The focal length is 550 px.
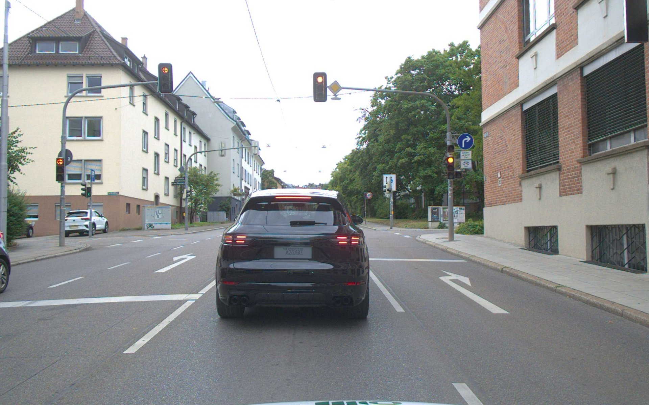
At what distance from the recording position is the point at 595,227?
13.1m

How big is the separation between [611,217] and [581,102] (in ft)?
9.78

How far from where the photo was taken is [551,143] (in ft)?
51.3

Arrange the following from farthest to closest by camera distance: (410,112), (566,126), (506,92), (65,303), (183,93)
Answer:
(183,93), (410,112), (506,92), (566,126), (65,303)

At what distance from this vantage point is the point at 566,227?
14293 millimetres

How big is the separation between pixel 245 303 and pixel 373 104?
41834mm

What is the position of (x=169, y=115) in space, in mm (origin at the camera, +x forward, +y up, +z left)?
(51054, 7471, 14965)

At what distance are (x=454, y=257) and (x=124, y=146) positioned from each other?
29.7 meters

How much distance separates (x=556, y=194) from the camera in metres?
14.9

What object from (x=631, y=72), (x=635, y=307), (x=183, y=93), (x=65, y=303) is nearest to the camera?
(x=635, y=307)

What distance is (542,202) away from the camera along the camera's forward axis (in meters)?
15.8

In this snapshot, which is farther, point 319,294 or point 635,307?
point 635,307

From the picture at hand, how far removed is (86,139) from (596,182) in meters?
34.5

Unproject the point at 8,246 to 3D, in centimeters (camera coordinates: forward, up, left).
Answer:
(1006, -83, 593)

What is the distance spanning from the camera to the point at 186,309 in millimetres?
7737

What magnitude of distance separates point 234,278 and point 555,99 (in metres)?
12.2

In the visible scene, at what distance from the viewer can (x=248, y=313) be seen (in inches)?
280

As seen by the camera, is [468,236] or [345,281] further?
[468,236]

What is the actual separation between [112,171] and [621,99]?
111 feet

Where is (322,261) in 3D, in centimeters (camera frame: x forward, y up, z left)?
(646, -71, 9)

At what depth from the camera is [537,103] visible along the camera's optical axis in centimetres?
1632

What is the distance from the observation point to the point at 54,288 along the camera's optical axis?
10.4 metres

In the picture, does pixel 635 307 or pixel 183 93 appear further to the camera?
pixel 183 93
